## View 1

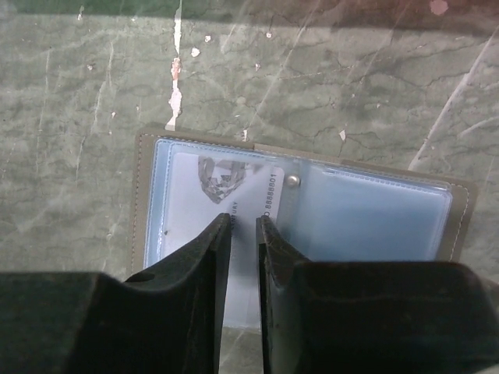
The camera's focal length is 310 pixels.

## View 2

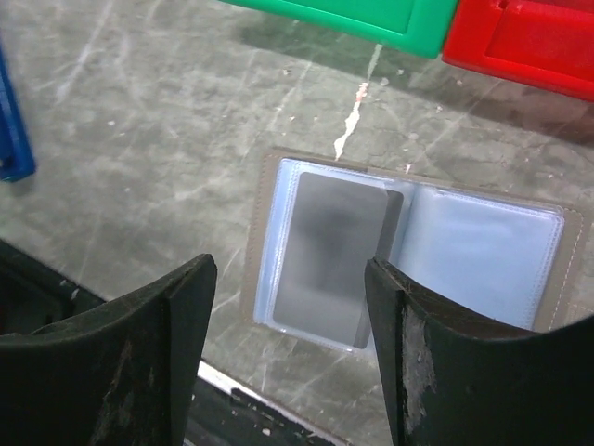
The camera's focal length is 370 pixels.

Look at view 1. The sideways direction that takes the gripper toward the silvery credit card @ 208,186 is left.
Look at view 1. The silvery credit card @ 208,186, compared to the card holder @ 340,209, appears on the left side in the image.
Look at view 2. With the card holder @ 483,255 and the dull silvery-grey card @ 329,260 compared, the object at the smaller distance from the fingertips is the dull silvery-grey card.
